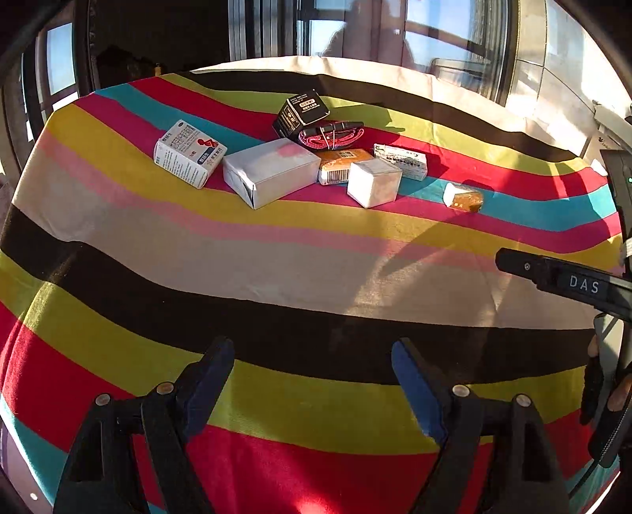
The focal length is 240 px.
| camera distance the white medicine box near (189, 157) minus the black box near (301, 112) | -30 mm |
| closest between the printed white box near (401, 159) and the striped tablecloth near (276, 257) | the striped tablecloth |
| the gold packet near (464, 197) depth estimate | 239 mm |
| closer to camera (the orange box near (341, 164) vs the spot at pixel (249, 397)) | the spot at pixel (249, 397) |
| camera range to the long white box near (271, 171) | 222 mm |
